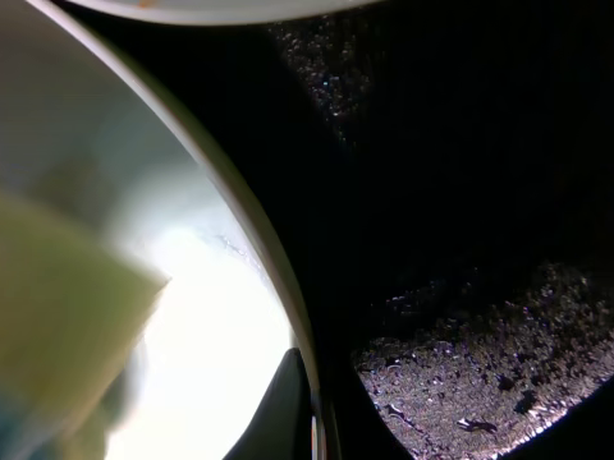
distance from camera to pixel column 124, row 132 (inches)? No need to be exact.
4 inches

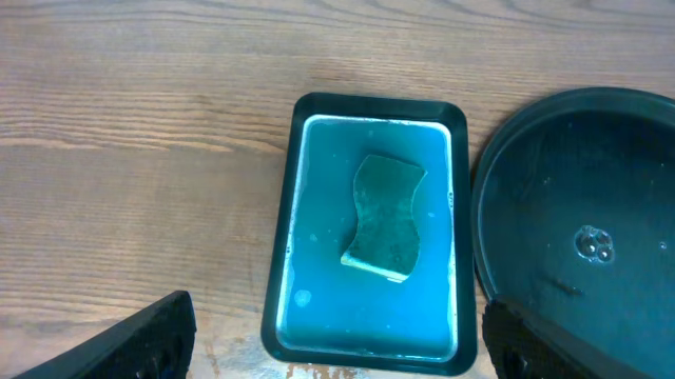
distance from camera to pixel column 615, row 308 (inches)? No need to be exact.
13 inches

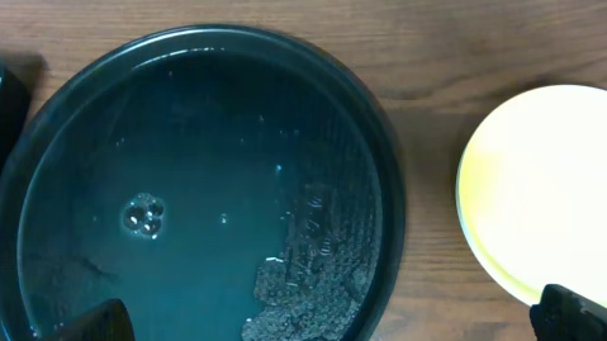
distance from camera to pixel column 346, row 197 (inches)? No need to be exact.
14 inches

